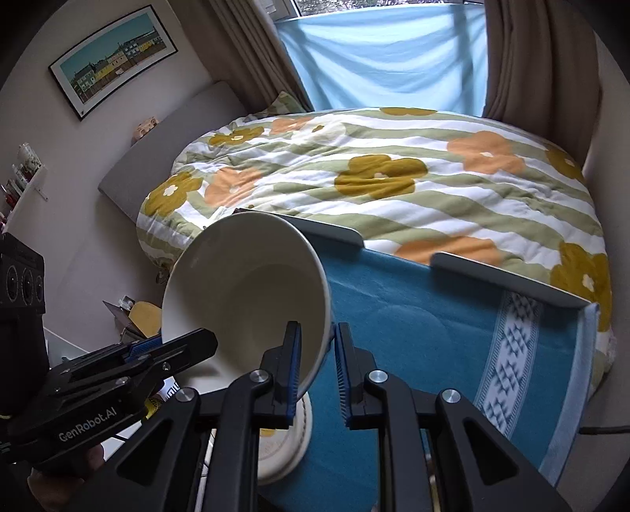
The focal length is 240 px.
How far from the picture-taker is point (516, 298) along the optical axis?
20.3 centimetres

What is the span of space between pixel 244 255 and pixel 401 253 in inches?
14.97

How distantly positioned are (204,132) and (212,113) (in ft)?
0.431

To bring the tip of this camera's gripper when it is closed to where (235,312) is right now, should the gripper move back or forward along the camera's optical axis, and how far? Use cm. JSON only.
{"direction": "forward", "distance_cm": 2.6}

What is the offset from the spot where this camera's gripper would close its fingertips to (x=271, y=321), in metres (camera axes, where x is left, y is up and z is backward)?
(0.029, 0.003, -0.019)

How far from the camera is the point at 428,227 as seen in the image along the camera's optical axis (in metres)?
0.468

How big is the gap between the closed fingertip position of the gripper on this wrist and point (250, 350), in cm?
5.1

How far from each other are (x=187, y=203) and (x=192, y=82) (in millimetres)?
890

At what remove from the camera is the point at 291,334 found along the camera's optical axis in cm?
10.1

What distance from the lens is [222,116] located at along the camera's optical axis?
1087 millimetres

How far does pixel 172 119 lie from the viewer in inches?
34.54

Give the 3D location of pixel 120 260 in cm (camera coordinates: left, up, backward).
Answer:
(95.5, 3.8, -89.8)

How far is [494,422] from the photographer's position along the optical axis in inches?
5.94

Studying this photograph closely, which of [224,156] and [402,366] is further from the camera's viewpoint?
[224,156]

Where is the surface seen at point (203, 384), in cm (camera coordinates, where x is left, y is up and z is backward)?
(7.3, -7.5, -13.2)

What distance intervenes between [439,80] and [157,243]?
1.367 metres

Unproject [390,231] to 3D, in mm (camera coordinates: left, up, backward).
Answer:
(-158, 78, -496)

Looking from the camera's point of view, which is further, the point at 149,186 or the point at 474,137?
the point at 149,186

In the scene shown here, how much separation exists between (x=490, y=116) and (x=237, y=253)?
106.7 centimetres

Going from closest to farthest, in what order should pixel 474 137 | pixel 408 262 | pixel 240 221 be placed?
pixel 240 221
pixel 408 262
pixel 474 137

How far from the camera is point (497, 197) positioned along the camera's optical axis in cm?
44.6

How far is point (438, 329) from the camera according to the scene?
0.226 m

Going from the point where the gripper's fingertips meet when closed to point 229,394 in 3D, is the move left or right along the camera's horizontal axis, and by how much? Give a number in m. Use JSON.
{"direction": "left", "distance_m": 0.028}

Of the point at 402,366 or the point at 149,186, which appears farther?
the point at 149,186

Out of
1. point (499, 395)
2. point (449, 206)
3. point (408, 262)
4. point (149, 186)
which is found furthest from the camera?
point (149, 186)

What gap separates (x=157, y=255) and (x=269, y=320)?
2.967ft

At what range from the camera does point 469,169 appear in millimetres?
515
